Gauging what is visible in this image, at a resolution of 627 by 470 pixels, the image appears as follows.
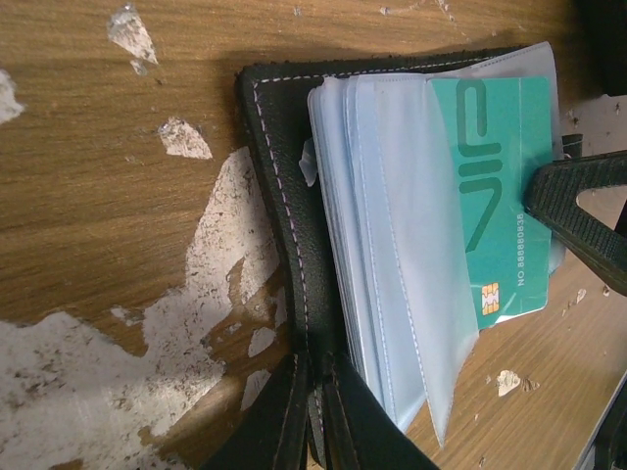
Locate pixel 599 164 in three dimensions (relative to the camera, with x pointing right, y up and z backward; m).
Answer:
(0.096, 0.025, -0.127)

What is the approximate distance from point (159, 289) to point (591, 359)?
1.103 ft

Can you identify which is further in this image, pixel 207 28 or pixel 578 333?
pixel 578 333

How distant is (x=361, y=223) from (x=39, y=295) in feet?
0.209

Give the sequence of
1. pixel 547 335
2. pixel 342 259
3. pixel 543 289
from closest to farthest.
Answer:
pixel 342 259 → pixel 543 289 → pixel 547 335

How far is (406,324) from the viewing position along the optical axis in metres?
0.101

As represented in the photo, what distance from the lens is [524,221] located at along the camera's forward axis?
139 mm

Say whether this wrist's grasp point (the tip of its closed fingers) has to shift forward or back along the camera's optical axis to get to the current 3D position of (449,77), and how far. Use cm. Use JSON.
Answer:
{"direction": "forward", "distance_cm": 2.2}

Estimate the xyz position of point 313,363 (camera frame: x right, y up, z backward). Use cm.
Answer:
(0.0, -3.1, -9.5)

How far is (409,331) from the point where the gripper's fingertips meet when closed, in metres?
0.028

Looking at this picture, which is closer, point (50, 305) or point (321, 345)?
point (50, 305)

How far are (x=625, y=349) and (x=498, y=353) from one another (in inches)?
11.66

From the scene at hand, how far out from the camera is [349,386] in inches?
2.88

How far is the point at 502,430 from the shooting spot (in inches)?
7.53

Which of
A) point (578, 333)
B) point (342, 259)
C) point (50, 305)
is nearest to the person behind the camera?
point (50, 305)

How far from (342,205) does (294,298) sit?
24 mm

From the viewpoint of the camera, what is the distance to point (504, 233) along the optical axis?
0.443 feet

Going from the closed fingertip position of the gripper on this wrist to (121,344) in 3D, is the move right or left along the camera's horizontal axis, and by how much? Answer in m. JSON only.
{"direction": "left", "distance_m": 0.036}

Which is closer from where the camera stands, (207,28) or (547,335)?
(207,28)

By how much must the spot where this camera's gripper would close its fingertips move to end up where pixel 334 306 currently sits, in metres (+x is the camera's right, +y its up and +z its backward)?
(0.005, 0.017, -0.001)

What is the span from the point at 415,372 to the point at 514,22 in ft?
0.476

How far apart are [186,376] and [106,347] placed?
18 millimetres

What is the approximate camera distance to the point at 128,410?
72mm

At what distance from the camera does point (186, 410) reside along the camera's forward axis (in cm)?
8.0

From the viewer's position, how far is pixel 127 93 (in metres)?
0.066

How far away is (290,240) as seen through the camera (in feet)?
0.289

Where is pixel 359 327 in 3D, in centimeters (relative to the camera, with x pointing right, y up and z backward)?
(1.1, -2.2, -9.4)
